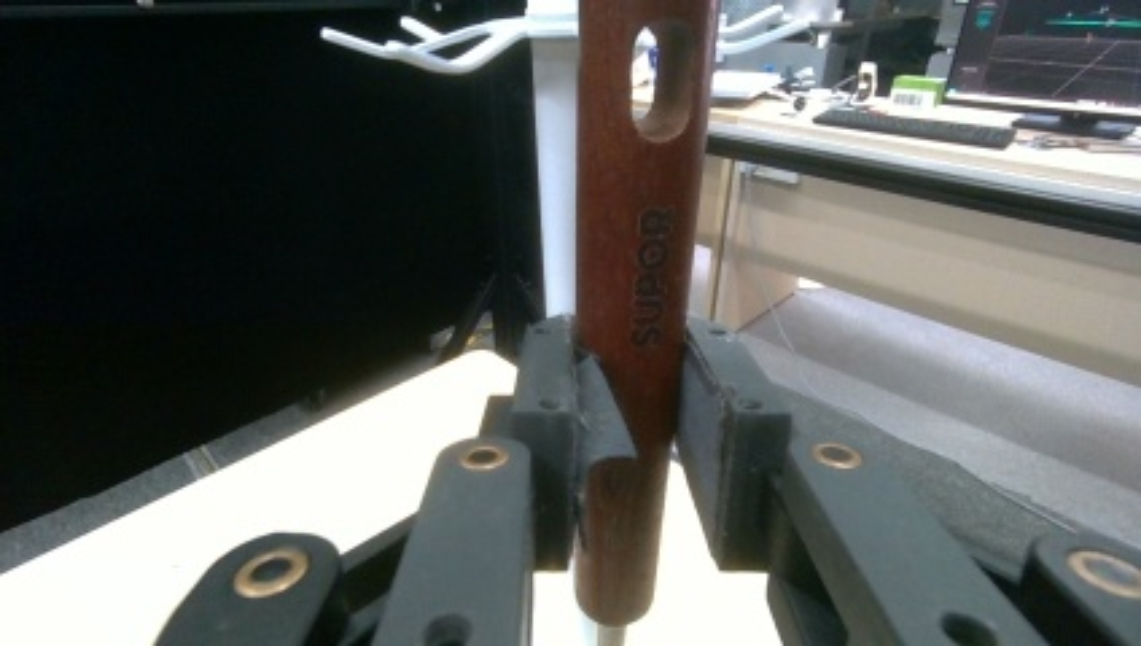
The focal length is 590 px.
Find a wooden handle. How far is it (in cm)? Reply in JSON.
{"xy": [639, 154], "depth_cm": 8.1}
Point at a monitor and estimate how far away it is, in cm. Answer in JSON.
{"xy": [1048, 52], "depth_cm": 148.4}
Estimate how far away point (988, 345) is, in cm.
197.3
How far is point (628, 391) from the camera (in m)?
0.095
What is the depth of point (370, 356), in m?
1.369
